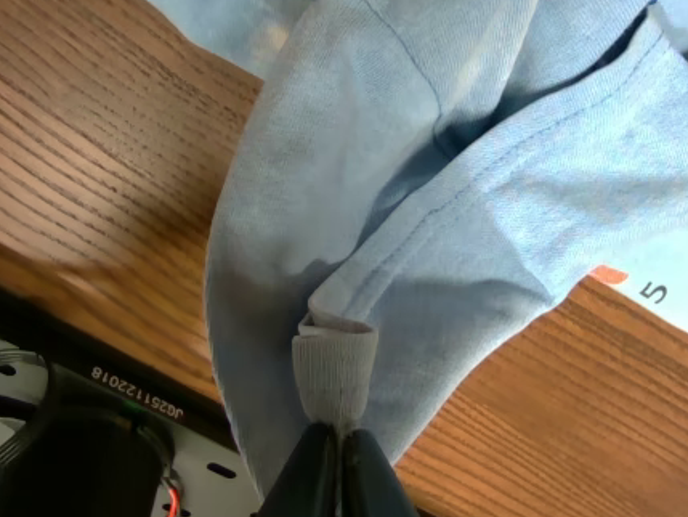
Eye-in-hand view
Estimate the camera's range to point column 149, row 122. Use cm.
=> Estimated at 19 cm.
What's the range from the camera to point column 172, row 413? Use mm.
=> Around 236 mm.
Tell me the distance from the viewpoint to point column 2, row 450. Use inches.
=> Roughly 8 in from the viewpoint.
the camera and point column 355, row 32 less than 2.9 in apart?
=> no
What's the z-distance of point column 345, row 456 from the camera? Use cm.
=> 8 cm, roughly.
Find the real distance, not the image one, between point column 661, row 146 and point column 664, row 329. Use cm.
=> It's about 12 cm.
